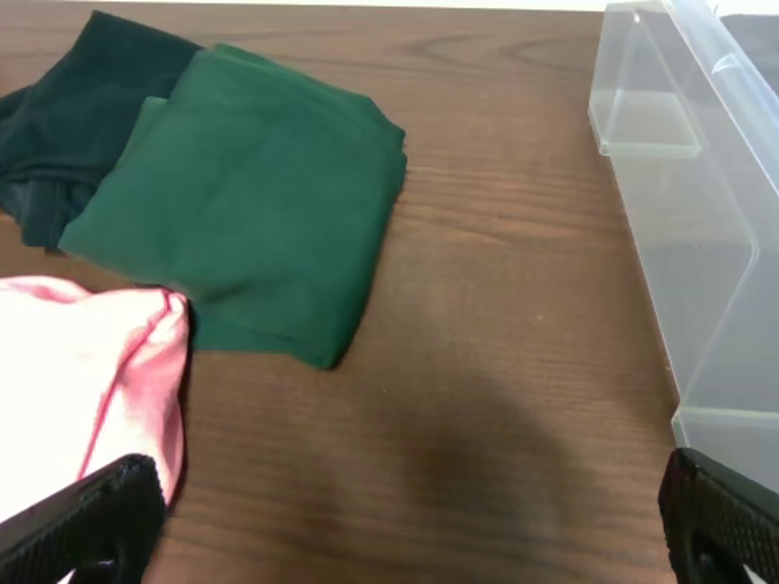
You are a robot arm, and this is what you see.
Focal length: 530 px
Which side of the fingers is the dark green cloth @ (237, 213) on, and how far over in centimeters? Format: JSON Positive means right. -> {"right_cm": -7.2}
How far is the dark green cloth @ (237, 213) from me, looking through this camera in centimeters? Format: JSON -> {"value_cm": 23.8}
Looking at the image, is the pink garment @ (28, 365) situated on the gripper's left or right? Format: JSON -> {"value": "left"}
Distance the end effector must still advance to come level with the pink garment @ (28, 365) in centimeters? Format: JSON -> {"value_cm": 9.7}
